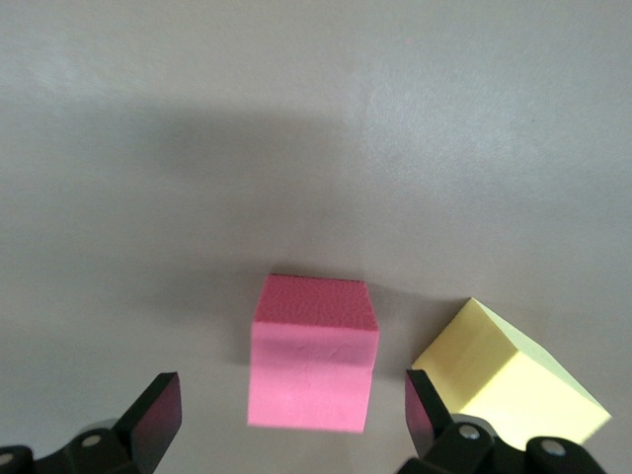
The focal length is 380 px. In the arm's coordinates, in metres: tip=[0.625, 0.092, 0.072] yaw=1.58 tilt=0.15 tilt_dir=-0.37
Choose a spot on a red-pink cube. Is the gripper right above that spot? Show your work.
Red-pink cube: at (314, 336)
Going straight down, the gripper lands at: (297, 352)
Gap right in the picture ≈ 0.008 m
Gap up in the picture ≈ 0.009 m
Picture right, in the arm's axes = (cos(yaw), sin(yaw)) = (cos(1.58), sin(1.58)) = (-0.009, 1.000)
Picture up, in the arm's axes = (-sin(yaw), cos(yaw)) = (-1.000, -0.009)
Move = gap right × picture right + gap up × picture up = 0.008 × (-0.009, 1.000) + 0.009 × (-1.000, -0.009) = (-0.009, 0.008) m
New position = tip + move = (0.625, 0.092) + (-0.009, 0.008) = (0.616, 0.100) m
Length of the move = √((-0.009)² + 0.008²) = 0.012 m
Lined up (within 0.02 m)? 0.012 < 0.02, so yes
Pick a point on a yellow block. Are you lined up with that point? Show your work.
Yellow block: at (490, 374)
Going straight down, the gripper lands at: (297, 352)
Gap right in the picture ≈ 0.094 m
Gap up in the picture ≈ -0.014 m
Picture right, in the arm's axes = (cos(yaw), sin(yaw)) = (cos(1.58), sin(1.58)) = (-0.009, 1.000)
Picture up, in the arm's axes = (-sin(yaw), cos(yaw)) = (-1.000, -0.009)
Move = gap right × picture right + gap up × picture up = 0.094 × (-0.009, 1.000) + (-0.014) × (-1.000, -0.009) = (0.013, 0.094) m
New position = tip + move = (0.625, 0.092) + (0.013, 0.094) = (0.638, 0.186) m
Length of the move = √(0.013² + 0.094²) = 0.095 m
Lined up (within 0.02 m)? 0.095 ≥ 0.02, so no
